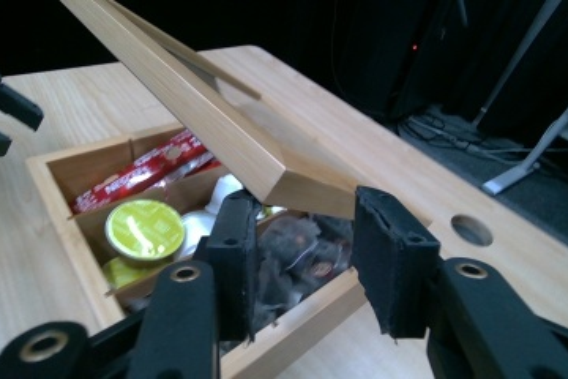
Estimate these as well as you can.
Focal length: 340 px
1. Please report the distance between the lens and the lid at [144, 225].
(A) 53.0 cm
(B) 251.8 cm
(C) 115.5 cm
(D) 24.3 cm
(D) 24.3 cm
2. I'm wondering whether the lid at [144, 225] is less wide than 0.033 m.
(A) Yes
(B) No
(B) No
